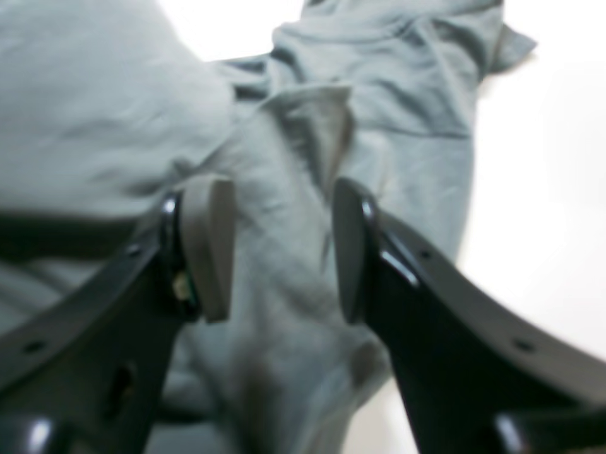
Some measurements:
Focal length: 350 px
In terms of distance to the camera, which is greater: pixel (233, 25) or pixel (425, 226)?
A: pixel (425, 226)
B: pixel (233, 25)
B
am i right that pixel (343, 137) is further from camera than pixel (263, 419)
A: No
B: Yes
B
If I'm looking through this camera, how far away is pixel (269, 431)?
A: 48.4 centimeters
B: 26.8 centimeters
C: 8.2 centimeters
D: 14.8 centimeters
D
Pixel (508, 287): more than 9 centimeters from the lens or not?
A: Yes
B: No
A
